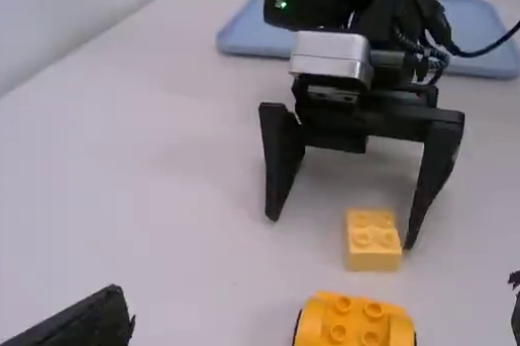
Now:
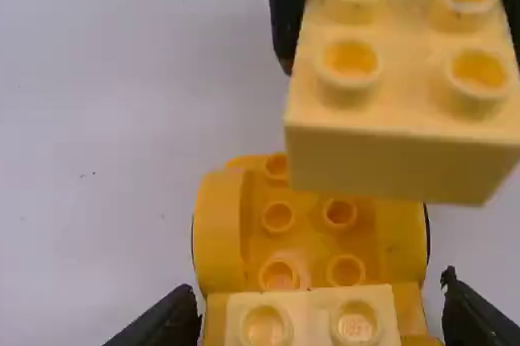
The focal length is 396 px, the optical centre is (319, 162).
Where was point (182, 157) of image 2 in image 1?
[289, 286]
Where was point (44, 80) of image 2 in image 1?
[207, 220]
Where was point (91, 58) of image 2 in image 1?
[234, 208]
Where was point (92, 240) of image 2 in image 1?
[237, 329]
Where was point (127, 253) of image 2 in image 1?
[257, 341]
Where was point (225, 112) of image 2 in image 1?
[315, 259]
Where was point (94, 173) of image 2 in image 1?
[238, 287]
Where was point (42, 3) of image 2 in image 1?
[204, 164]
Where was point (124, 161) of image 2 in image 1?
[255, 283]
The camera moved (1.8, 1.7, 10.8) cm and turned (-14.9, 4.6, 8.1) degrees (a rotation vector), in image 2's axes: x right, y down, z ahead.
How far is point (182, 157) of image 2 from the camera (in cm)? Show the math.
Match in image 1: (289, 286)
Lens distortion: small
Corrected for the turn = (289, 286) rotated by (14.9, -4.6, -8.1) degrees = (269, 185)
Parallax in x = 269 - 182 = 87 px
Pixels from centre = 269 - 319 = -50 px
Depth = (focal length * move right - pixels from centre * move ahead) / parallax = (396 * 1.8 - (-50) * 10.8) / 87 = (712.8 - (-540)) / 87 = 1252.8 / 87 = 14.4 cm
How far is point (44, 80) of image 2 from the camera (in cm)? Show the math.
Match in image 1: (207, 220)
Lens distortion: small
Corrected for the turn = (207, 220) rotated by (14.9, -4.6, -8.1) degrees = (175, 135)
Parallax in x = 175 - 44 = 131 px
Pixels from centre = 175 - 319 = -144 px
Depth = (focal length * move right - pixels from centre * move ahead) / parallax = (396 * 1.8 - (-144) * 10.8) / 131 = (712.8 - (-1555.2)) / 131 = 2268 / 131 = 17.3 cm
